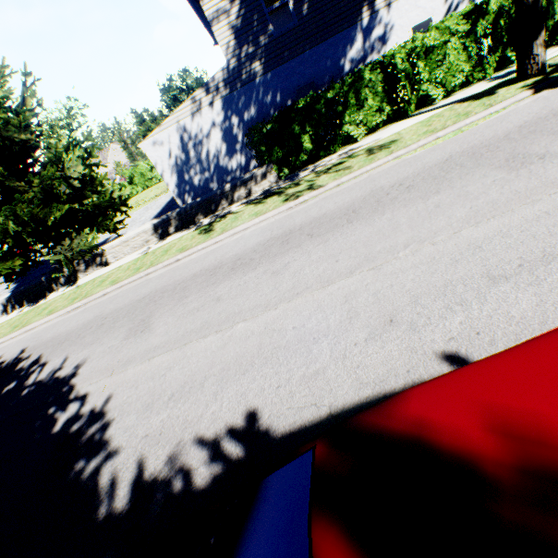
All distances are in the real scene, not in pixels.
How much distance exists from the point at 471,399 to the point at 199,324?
494cm

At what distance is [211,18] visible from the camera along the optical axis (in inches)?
440

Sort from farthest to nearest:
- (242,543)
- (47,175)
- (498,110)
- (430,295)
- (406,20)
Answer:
(406,20) > (47,175) > (498,110) > (430,295) > (242,543)

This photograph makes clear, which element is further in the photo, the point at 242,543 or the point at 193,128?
the point at 193,128

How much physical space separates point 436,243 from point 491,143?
3.67 metres

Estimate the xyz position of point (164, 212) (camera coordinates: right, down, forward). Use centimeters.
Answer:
(-684, -402, 1765)

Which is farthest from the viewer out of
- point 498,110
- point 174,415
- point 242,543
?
point 498,110

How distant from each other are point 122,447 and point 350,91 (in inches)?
454

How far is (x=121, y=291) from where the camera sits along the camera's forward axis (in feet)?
29.8

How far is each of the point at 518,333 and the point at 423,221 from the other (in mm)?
2643

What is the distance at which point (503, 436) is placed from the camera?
884 millimetres

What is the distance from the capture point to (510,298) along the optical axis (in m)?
3.13

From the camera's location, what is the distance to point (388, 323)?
3.56 meters

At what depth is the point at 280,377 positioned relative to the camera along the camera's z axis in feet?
11.9

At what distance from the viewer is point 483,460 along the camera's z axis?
86 centimetres

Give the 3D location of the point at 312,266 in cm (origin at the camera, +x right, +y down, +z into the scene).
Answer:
(61, -23, 536)

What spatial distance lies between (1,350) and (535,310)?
13436 millimetres

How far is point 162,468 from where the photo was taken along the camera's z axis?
10.8 feet

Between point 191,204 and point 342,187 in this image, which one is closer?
point 342,187

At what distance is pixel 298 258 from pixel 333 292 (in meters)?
1.54

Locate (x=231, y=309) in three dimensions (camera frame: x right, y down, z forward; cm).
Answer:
(-86, 56, 537)

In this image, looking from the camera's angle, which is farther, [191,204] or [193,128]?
[193,128]

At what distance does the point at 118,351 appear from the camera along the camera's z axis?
19.6 feet
